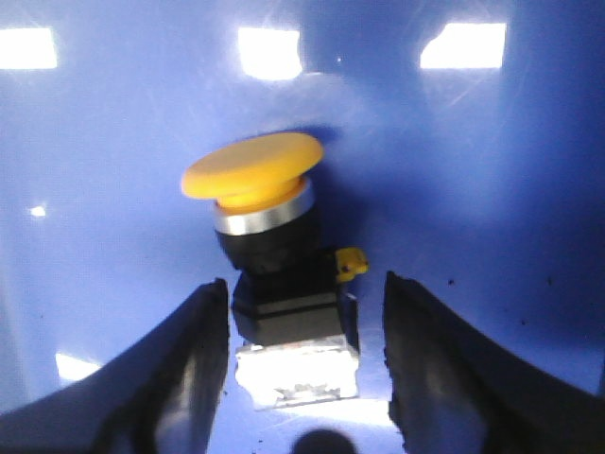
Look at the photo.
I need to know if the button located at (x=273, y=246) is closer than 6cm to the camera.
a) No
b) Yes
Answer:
a
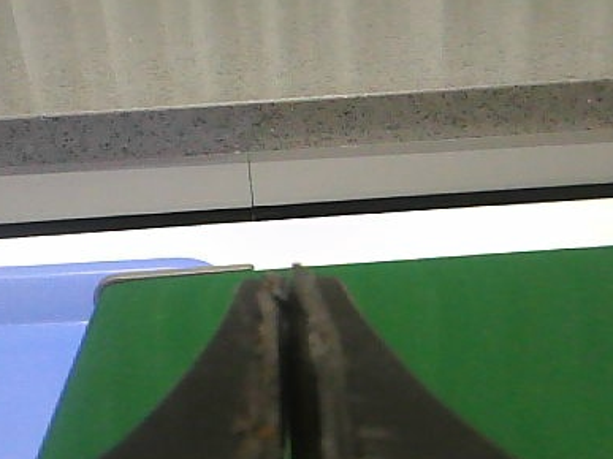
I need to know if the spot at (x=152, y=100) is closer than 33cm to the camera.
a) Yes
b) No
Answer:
b
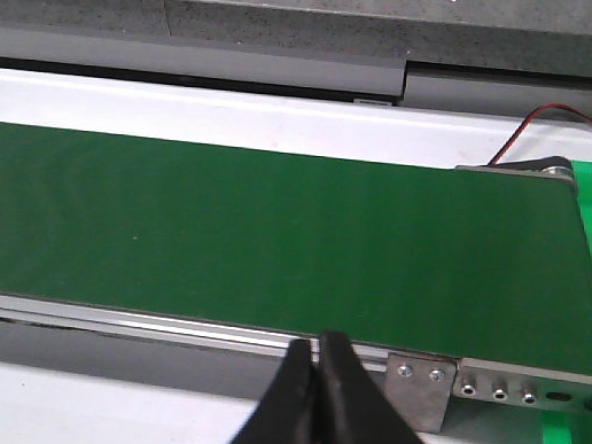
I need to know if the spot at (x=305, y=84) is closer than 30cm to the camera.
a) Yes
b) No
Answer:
b
